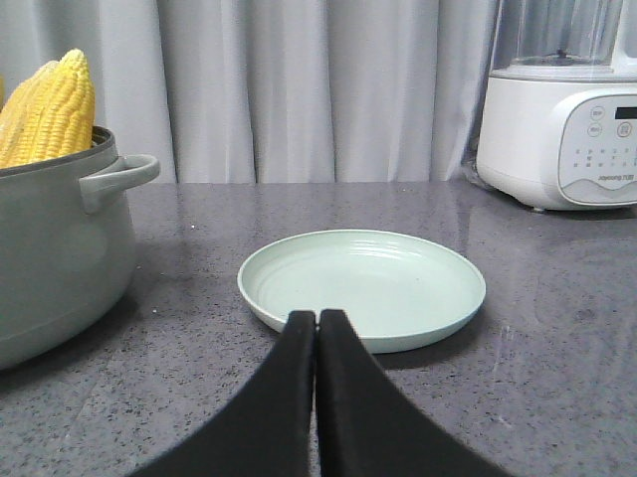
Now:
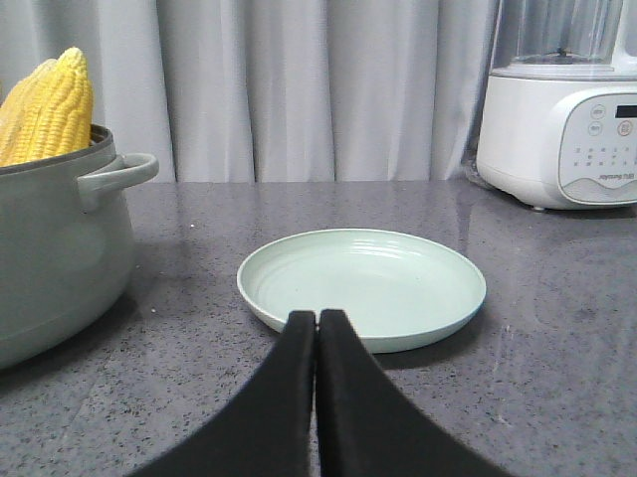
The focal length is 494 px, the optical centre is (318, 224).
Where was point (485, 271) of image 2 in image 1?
[484, 272]
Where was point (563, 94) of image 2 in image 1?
[563, 96]
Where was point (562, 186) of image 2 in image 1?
[562, 187]
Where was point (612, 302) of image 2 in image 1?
[612, 303]
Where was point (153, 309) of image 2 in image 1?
[154, 310]
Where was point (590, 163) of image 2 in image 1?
[590, 164]
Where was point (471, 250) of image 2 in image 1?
[471, 251]
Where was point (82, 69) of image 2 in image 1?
[83, 70]
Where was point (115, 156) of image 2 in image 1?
[117, 157]
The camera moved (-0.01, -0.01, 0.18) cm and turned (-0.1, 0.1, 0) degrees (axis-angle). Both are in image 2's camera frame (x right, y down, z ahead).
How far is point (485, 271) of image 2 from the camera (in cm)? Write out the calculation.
Match in image 1: (484, 272)
Lens distortion: small
Corrected for the turn = (484, 272) rotated by (0.1, -0.1, 0) degrees = (483, 271)
Shift in x = 483 - 485 = -2 px, too small to triangulate
Depth ≈ 47.9 cm
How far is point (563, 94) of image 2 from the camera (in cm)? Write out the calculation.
Match in image 1: (563, 96)
Lens distortion: small
Corrected for the turn = (563, 96) rotated by (0.1, -0.1, 0) degrees = (562, 95)
Shift in x = 562 - 563 = -1 px, too small to triangulate
Depth ≈ 58.1 cm
